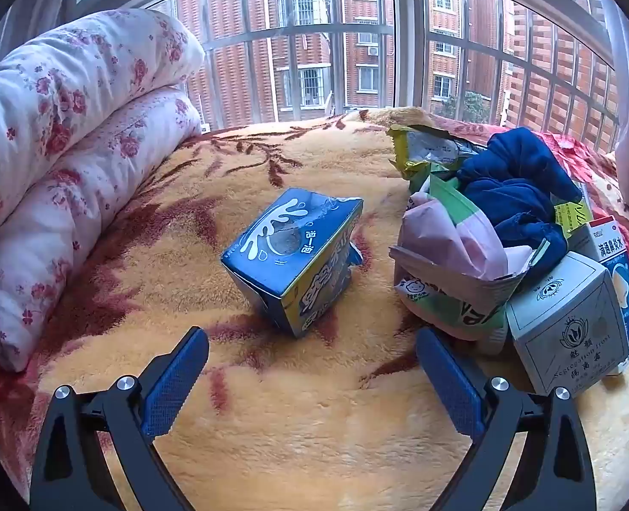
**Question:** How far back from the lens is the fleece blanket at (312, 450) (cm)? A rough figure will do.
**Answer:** approximately 9cm

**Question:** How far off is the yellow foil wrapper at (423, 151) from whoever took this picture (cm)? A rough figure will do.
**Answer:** approximately 21cm

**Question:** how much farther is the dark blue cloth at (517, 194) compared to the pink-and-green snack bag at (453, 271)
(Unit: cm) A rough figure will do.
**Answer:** approximately 3cm

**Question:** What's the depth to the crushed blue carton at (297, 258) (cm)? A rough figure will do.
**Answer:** approximately 13cm

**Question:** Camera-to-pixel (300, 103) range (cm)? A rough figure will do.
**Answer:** approximately 59cm

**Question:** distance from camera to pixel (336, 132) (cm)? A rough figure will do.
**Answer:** approximately 40cm

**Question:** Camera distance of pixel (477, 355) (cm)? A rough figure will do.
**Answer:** approximately 13cm

